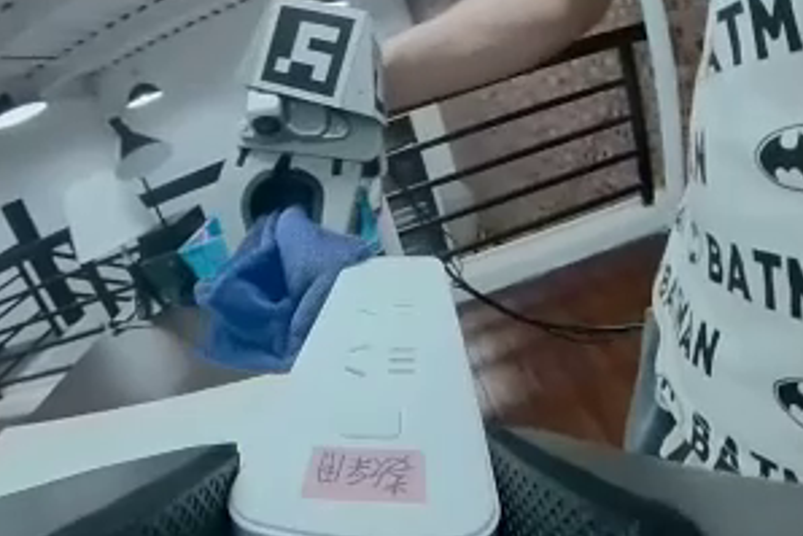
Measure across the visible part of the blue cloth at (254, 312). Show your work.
Physical size ≈ 9.4 cm
Opposite edges: (218, 361), (318, 227)
Size in the image = √((318 - 218)² + (361 - 227)²) = 167 px
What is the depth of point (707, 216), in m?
0.162
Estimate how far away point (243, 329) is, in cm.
20.7
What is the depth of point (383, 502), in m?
0.069
